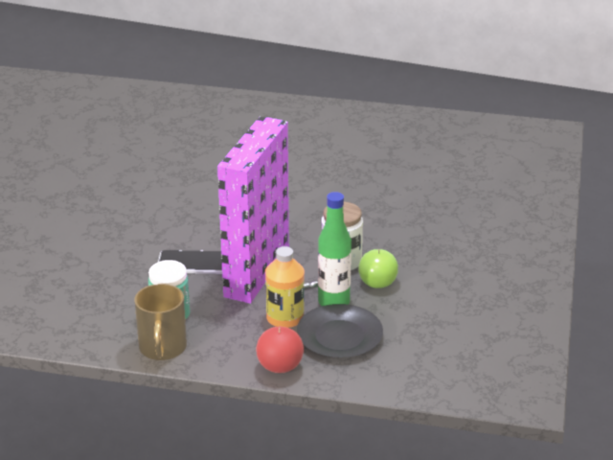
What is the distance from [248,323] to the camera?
2.387 metres

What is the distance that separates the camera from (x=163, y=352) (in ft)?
7.509

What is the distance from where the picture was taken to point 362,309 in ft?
7.864

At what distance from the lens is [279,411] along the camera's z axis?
10.521 feet

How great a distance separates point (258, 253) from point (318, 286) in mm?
128

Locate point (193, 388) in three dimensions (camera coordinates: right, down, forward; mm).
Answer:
(-196, 276, 2263)

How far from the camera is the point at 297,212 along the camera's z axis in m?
2.699

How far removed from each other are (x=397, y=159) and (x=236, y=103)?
45.3cm

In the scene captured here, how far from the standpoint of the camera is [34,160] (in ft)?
9.434

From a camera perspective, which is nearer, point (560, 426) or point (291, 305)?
point (560, 426)

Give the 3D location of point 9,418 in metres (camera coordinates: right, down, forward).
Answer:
(-0.730, 0.462, 3.188)

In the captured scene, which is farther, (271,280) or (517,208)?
(517,208)

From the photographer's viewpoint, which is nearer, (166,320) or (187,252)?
(166,320)

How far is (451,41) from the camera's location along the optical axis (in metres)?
4.705

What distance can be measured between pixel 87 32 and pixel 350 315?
294.5 cm

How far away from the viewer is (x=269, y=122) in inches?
95.46

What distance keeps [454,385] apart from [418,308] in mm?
226
